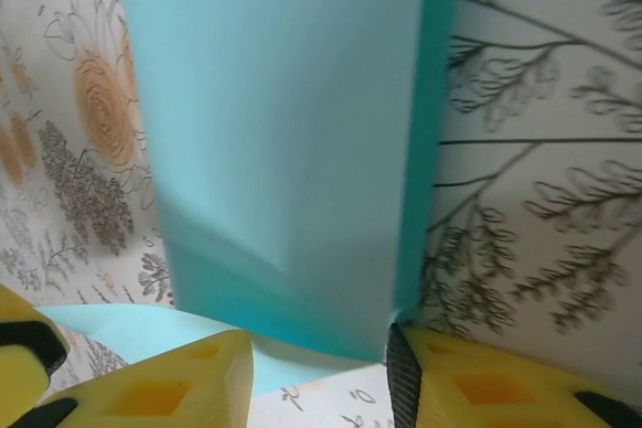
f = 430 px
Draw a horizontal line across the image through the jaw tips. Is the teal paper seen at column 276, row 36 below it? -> no
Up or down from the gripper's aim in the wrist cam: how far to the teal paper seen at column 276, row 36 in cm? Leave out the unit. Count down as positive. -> -6.2
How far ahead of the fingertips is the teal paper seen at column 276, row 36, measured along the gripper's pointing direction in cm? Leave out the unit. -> 2.3
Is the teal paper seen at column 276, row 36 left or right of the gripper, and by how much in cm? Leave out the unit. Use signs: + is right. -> -0.9
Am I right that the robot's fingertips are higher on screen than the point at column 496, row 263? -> no
